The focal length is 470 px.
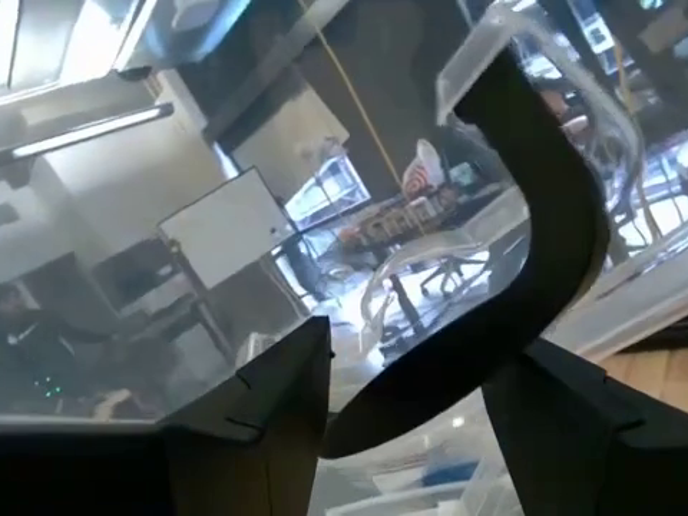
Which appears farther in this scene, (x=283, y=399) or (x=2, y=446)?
(x=283, y=399)

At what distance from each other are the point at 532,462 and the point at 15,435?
7.7 cm

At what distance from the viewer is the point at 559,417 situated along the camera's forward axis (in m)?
0.071

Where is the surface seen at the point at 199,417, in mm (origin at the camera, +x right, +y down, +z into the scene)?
(-20, 22, 63)

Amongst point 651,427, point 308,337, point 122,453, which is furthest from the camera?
point 308,337

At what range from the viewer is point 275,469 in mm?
66

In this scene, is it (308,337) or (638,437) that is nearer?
(638,437)

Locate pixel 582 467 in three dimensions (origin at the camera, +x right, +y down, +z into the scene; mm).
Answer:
(34, 30, 65)

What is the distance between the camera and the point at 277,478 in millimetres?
66

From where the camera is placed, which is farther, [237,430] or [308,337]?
[308,337]

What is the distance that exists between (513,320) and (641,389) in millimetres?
553

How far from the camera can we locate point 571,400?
0.068 m

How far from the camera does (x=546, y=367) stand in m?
0.077

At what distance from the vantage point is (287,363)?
81mm

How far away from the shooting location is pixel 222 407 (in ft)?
0.215

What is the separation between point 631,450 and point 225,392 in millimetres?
55

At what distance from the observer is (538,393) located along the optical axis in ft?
0.254

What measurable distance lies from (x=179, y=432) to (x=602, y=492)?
55 millimetres

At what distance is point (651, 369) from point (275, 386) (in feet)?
1.977

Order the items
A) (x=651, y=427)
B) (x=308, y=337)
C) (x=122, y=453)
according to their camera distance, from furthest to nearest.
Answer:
(x=308, y=337) → (x=651, y=427) → (x=122, y=453)

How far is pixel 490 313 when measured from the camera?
0.078m

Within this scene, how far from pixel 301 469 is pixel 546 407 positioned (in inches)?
1.68

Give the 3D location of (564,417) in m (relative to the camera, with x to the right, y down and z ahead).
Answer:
(0.034, 0.024, 0.069)
